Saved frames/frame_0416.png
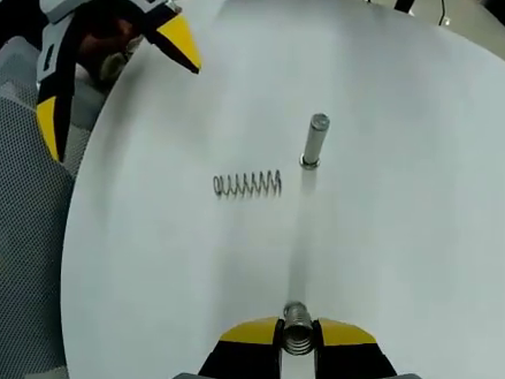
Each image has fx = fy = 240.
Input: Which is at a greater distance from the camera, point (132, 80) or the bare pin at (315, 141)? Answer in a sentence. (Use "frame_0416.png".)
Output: Of the pair point (132, 80) and the bare pin at (315, 141), the one farther out is point (132, 80).
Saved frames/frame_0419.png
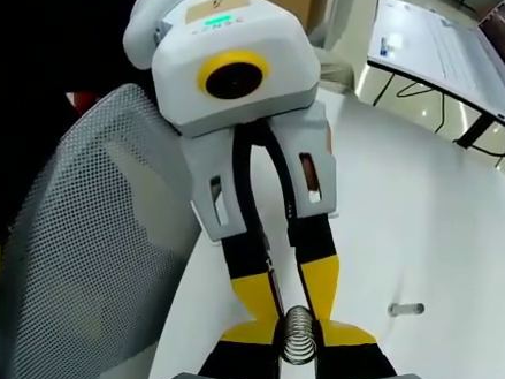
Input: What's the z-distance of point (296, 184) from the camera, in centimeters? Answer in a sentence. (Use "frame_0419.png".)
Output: The depth of point (296, 184) is 12.7 cm.
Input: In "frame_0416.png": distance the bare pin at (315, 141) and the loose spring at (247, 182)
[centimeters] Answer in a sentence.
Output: The distance from the bare pin at (315, 141) to the loose spring at (247, 182) is 6.5 cm.
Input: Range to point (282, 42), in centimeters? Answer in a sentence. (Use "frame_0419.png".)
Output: The scene depth at point (282, 42) is 7.6 cm.
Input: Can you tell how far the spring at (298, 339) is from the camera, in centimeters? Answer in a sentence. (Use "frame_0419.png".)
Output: The distance between the lens and the spring at (298, 339) is 9.8 cm.
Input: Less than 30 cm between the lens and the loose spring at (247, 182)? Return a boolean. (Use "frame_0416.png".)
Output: true
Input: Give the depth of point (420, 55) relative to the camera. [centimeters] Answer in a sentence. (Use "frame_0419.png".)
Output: Relative to the camera, point (420, 55) sits at a depth of 23.2 cm.
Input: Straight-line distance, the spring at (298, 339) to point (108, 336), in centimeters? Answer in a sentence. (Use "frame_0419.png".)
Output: The spring at (298, 339) and point (108, 336) sit about 22.7 cm from each other.
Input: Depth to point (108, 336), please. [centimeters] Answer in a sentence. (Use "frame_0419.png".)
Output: The z-distance from the camera to point (108, 336) is 19.7 cm.
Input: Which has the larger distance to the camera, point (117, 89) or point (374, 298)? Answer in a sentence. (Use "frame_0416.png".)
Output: Of point (117, 89) and point (374, 298), the one with the larger depth is point (117, 89).
